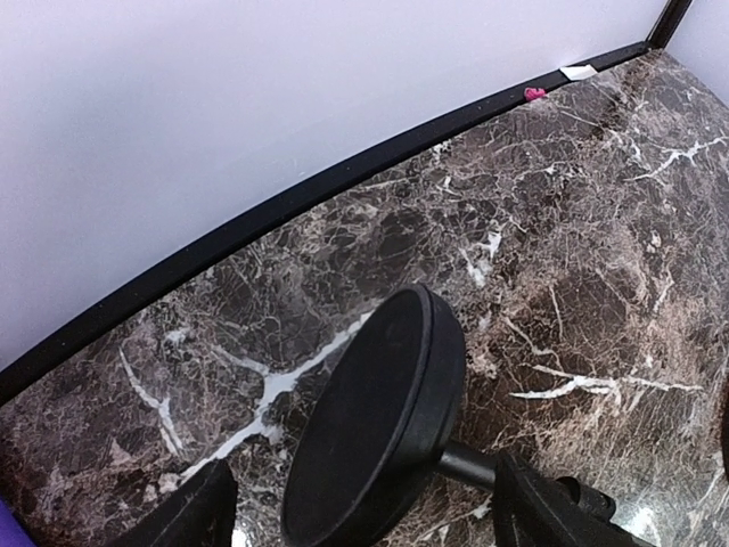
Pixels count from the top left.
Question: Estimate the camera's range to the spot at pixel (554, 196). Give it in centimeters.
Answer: 27 centimeters.

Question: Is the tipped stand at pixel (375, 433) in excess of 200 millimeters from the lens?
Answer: No.

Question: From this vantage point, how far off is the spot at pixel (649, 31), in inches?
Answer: 18 inches.

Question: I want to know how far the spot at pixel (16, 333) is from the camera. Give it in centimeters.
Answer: 19 centimeters.

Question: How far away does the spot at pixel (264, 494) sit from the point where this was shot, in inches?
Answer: 7 inches.

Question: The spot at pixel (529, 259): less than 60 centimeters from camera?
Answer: Yes.

